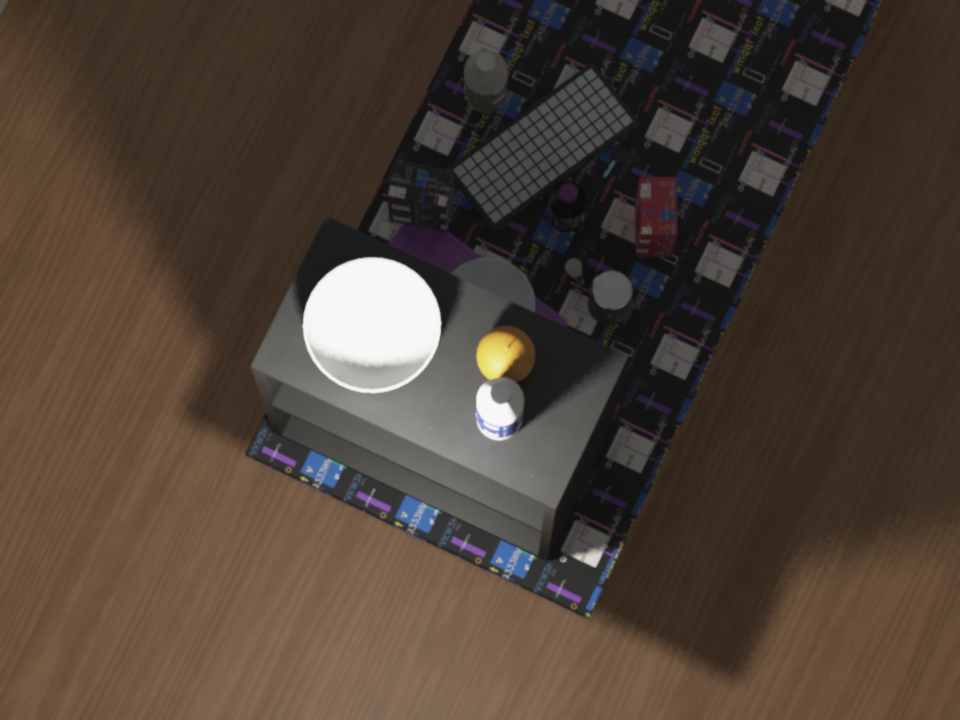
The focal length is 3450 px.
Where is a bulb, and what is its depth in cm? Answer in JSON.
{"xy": [575, 270], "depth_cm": 555.9}
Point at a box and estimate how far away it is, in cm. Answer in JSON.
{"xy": [420, 196], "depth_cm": 542.5}
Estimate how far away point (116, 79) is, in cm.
645.7
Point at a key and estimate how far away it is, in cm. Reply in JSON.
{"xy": [616, 157], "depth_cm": 561.7}
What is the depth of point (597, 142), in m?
5.608
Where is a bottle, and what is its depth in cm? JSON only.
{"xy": [500, 408], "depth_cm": 478.9}
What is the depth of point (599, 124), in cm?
561.3
